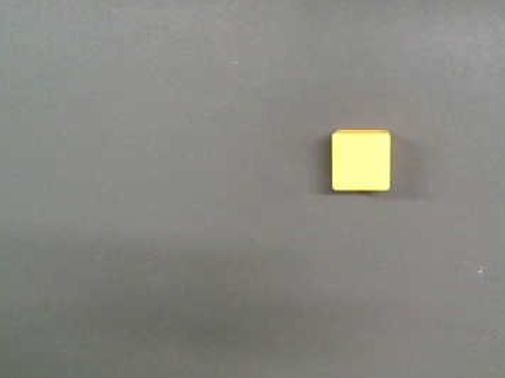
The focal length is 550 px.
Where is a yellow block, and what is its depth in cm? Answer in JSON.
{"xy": [360, 150], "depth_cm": 47.5}
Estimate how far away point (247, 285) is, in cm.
56.5
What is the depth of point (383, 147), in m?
0.47
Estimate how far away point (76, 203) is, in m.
0.56
